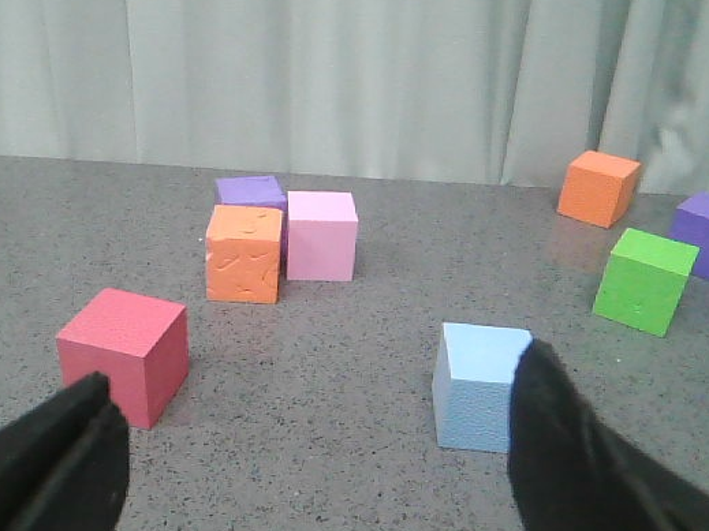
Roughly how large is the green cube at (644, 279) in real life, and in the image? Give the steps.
Real size ≈ 8.0 cm
Edge pixels: (628, 324), (660, 237)
Size in the image = √((660 − 628)² + (324 − 237)²) = 93 px
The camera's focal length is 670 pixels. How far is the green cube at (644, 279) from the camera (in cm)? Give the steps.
Depth = focal length × real size / size in the image = 670 × 8.0 / 93 = 57.6 cm
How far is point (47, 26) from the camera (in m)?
0.729
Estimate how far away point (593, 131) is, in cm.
79.9
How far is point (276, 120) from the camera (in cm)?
78.6
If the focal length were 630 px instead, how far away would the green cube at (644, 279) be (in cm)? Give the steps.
Depth = focal length × real size / size in the image = 630 × 8.0 / 93 = 54.2 cm
